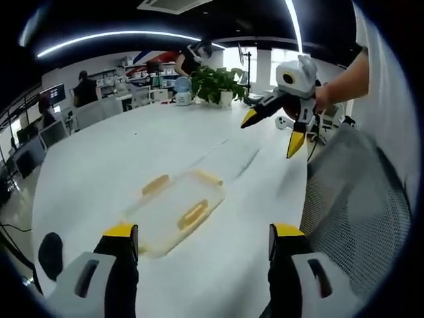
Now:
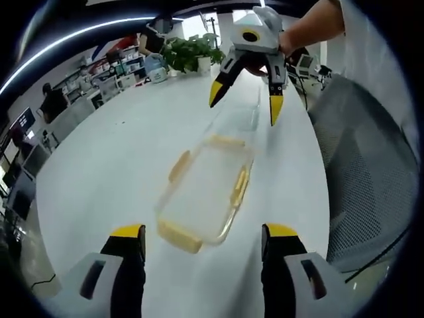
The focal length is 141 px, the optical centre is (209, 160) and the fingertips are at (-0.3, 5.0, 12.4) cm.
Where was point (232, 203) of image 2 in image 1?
[179, 228]
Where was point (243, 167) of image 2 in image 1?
[203, 202]
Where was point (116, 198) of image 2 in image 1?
[101, 194]
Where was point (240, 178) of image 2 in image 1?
[194, 210]
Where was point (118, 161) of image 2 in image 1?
[117, 165]
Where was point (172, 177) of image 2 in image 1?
[146, 191]
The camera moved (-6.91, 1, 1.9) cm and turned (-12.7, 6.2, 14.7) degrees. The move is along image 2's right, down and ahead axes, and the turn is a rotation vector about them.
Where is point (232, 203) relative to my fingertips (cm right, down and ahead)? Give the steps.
Match in image 1: (179, 228)
Lens distortion: small
Without the rotation = (179, 228) rotated by (12.7, -6.2, -14.7) degrees = (179, 201)
Shift in x = 179 - 232 = -53 px
Pixels from centre = 179 - 209 = -30 px
Depth = (focal length * move right - pixels from centre * move ahead) / shift = (141 * (-6.91) - (-30) * 1.9) / (-53) = (-974.31 - (-57)) / (-53) = -917.31 / (-53) = 17.3 cm
Right of the camera ≈ 2.9 cm
Down from the camera ≈ 5.5 cm
From the fingertips = (right, down, depth) - fingertips = (2.9, 5.5, 17.3) - (-0.3, 5.0, 12.4) = (3.2, 0.5, 4.9) cm
If I closed now, would that point be between the fingertips? no
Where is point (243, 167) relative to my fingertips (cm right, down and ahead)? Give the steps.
Match in image 1: (203, 202)
Lens distortion: small
Without the rotation = (203, 202) rotated by (12.7, -6.2, -14.7) degrees = (195, 172)
Shift in x = 195 - 243 = -48 px
Pixels from centre = 195 - 209 = -14 px
Depth = (focal length * move right - pixels from centre * move ahead) / shift = (141 * (-6.91) - (-14) * 1.9) / (-48) = (-974.31 - (-26.6)) / (-48) = -947.71 / (-48) = 19.7 cm
Right of the camera = (x - centre x) * depth / focal length = (243 - 209) * 19.7 / 141 = 4.8 cm
Down from the camera = (y - centre y) * depth / focal length = (167 - 160) * 19.7 / 141 = 1.0 cm
From the fingertips = (right, down, depth) - fingertips = (4.8, 1.0, 19.7) - (-0.3, 5.0, 12.4) = (5.1, -4.0, 7.3) cm
If I closed now, would that point be between the fingertips? no
